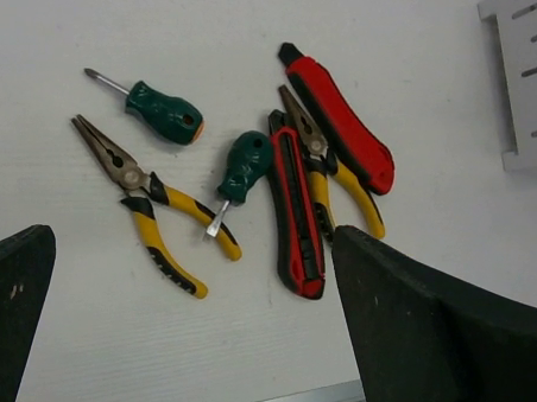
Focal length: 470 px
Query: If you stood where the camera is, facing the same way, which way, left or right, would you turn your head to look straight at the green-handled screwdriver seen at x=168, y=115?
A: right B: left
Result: B
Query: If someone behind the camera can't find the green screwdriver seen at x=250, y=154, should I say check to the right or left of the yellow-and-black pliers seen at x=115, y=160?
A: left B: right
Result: B
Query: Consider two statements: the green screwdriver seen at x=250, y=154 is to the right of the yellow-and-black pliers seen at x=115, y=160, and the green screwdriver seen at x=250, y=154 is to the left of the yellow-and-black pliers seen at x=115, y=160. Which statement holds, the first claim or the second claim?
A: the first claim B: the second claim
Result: A
